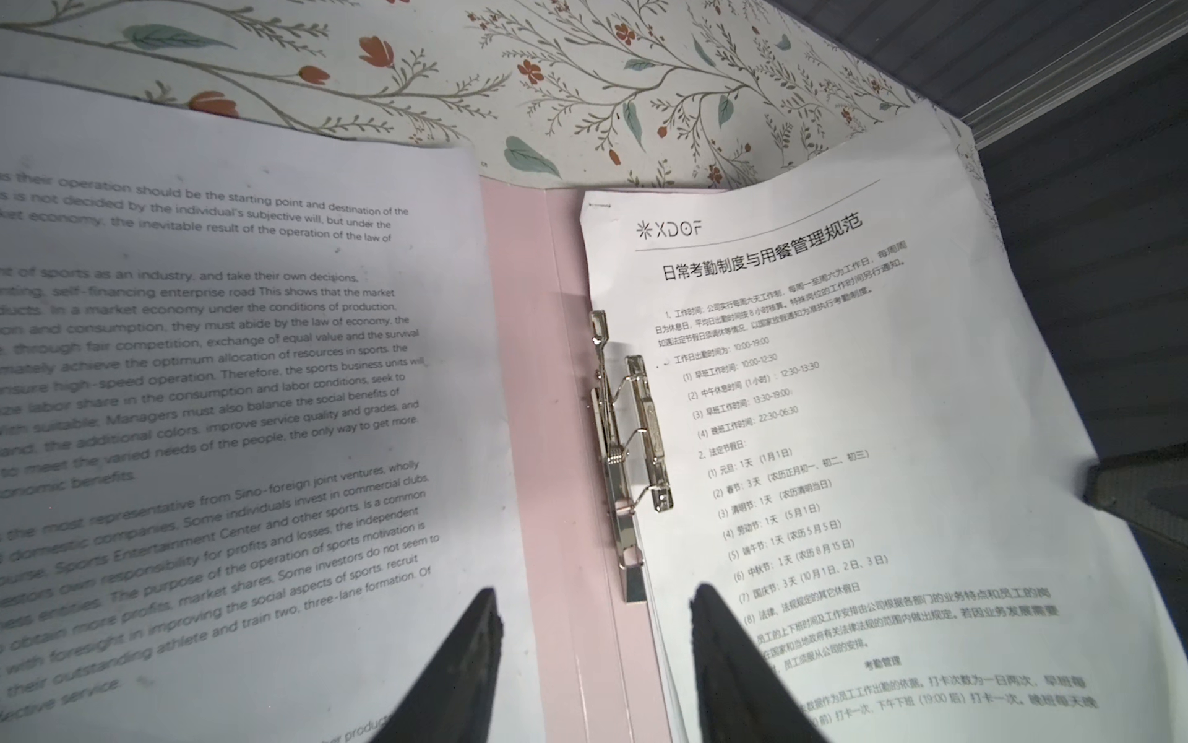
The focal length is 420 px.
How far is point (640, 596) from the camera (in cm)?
19.4
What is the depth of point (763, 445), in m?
0.23
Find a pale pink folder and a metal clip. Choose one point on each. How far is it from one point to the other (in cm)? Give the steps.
Pale pink folder: pixel (596, 651), depth ≈ 18.4 cm
Metal clip: pixel (612, 447), depth ≈ 19.9 cm
Difference in the image plane ≈ 8.2 cm
Depth difference = 19.9 - 18.4 = 1.5 cm
Distance = √(difference in the image plane² + depth difference²) = √(8.2² + 1.5²) = 8.3 cm
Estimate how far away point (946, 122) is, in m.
0.53
